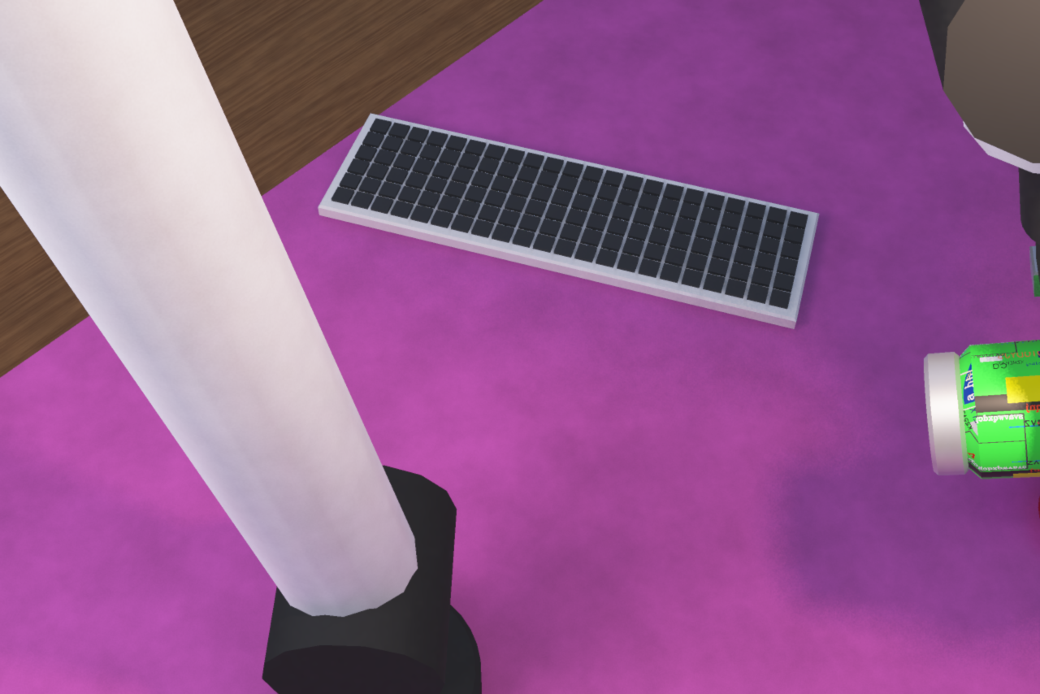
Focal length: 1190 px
How far would I have to move to get from point x=260, y=272 to the keyboard @ x=577, y=219 in a straight line in centimeters? Number only. 64.1
how far apart the jar @ x=985, y=409 and point x=911, y=55
(Unit: centimeters) Number only. 81.7
I need to know which is nearer the camera, point x=711, y=217 or the jar @ x=985, y=409. jar @ x=985, y=409
Is the keyboard @ x=577, y=219 more than 170 cm from where the picture was taken? No.
point x=260, y=272 further than 30 cm from cam Yes.
i need the depth for point x=808, y=212
(Unit: centimeters) Number only. 107.8
How much farther away does point x=911, y=55 sit than point x=136, y=202 in centimeters? Number only. 84.2
